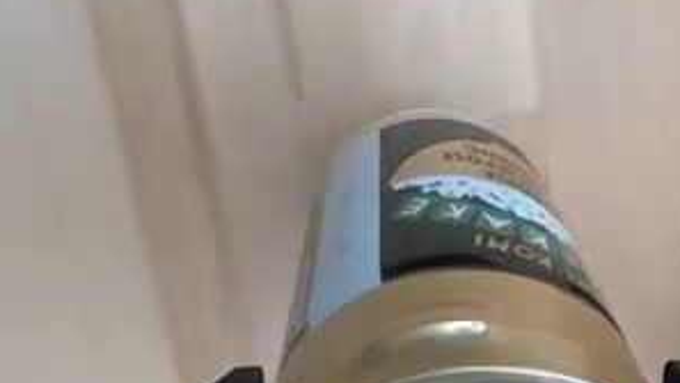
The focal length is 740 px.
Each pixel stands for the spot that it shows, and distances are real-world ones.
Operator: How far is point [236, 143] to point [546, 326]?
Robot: Point [546, 326] lies at a distance from point [236, 143] of about 13.9 centimetres.
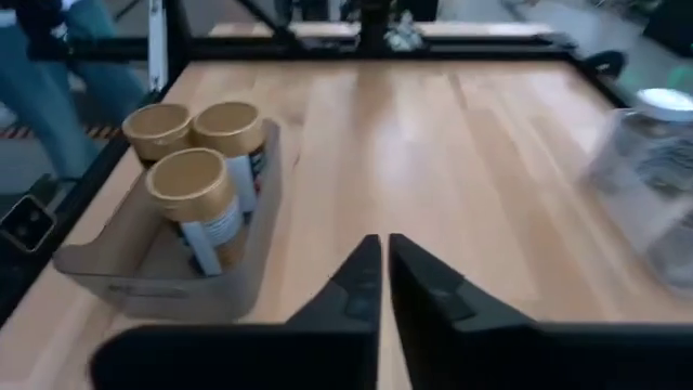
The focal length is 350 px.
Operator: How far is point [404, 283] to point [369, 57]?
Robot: Point [369, 57] lies at a distance from point [404, 283] of about 64.2 centimetres.
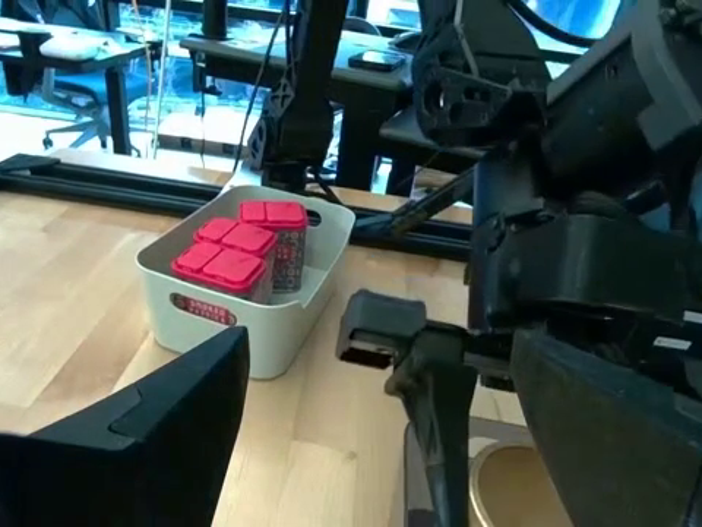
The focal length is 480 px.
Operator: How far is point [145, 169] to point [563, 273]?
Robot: Point [563, 273] lies at a distance from point [145, 169] of about 64.4 centimetres.
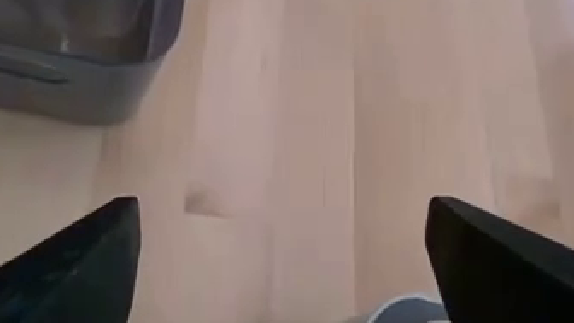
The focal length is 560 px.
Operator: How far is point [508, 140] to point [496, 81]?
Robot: Point [496, 81] lies at a distance from point [508, 140] of about 4.4 centimetres.
